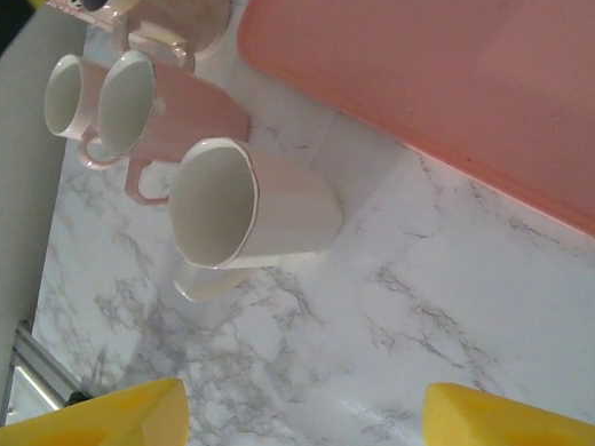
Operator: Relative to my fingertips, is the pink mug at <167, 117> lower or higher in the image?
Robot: In the image, the pink mug at <167, 117> appears higher than the fingertips.
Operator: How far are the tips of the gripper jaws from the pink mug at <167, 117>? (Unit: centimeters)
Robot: The pink mug at <167, 117> lies roughly 29.5 centimeters from the fingertips.
